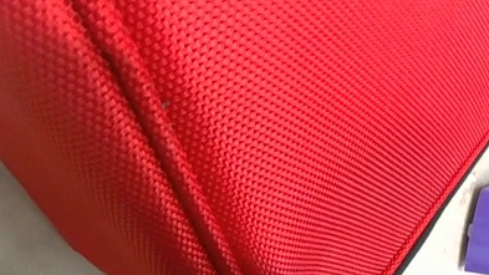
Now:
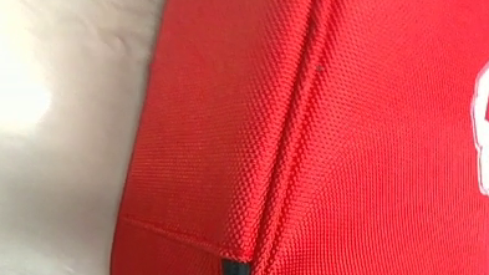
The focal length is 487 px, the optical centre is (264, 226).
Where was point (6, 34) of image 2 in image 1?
out of view
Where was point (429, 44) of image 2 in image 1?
out of view
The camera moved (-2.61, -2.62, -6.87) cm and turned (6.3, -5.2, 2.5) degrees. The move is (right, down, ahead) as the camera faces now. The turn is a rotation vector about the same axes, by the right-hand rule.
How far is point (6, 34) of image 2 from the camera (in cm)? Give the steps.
Same point in image 1: out of view, so can't triangulate
Depth ≈ 16.9 cm
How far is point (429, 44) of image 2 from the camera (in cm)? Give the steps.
Same point in image 1: out of view, so can't triangulate
Depth ≈ 17.6 cm
